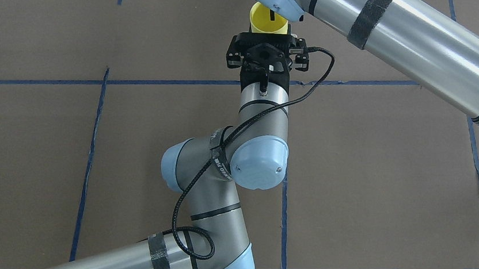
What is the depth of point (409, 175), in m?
0.825
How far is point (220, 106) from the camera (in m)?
0.880
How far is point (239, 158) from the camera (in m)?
0.531
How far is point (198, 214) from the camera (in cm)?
57.6
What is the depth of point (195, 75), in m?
0.899
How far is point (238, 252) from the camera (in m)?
0.574
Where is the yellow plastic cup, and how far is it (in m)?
(261, 22), 0.739 m
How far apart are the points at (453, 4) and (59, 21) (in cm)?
94.2
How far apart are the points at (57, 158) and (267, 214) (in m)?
0.450
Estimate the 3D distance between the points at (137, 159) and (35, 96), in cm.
28.9
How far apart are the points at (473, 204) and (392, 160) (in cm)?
18.0
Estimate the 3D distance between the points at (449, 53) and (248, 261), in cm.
39.0
